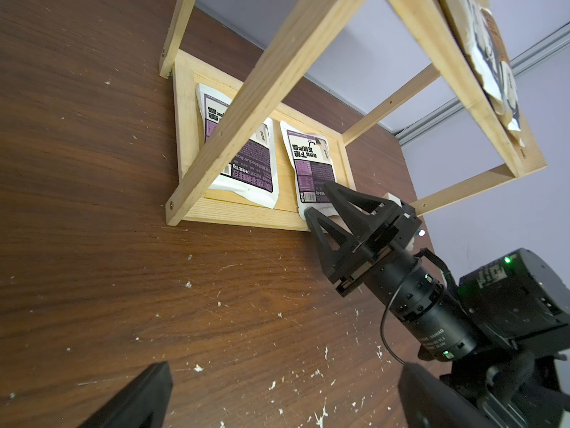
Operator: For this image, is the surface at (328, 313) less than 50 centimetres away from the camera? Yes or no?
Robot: yes
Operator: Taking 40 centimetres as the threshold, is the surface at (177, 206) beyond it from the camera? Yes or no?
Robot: no
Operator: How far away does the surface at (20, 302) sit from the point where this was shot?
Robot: It's about 14.2 centimetres away.
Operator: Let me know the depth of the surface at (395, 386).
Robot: 34.8 centimetres.
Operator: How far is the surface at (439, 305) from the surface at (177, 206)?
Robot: Best guess: 24.6 centimetres.
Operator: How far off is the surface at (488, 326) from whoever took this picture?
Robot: 19.5 centimetres or so.
